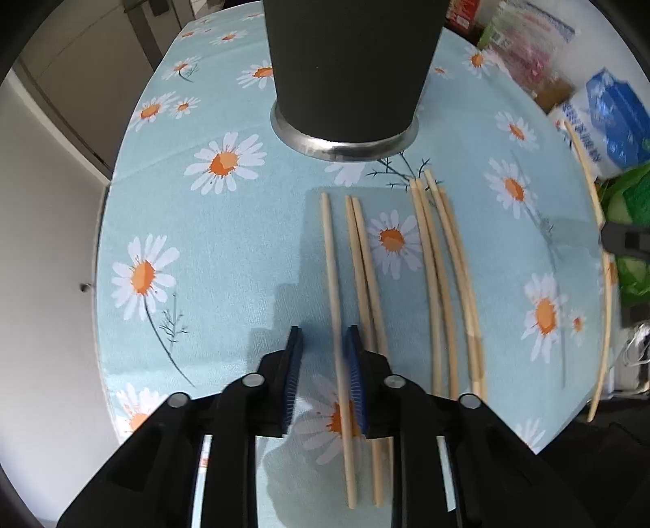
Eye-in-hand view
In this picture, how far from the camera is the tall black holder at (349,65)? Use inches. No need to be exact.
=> 4
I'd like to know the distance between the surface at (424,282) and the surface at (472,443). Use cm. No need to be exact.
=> 10
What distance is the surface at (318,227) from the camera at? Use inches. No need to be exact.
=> 6
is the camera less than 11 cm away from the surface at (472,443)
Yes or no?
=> Yes.
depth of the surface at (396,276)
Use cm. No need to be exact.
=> 14
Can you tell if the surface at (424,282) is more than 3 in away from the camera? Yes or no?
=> Yes.
